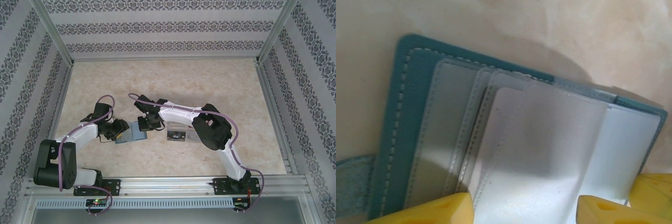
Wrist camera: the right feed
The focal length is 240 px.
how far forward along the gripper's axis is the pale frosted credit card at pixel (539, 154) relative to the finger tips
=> 1.7cm.
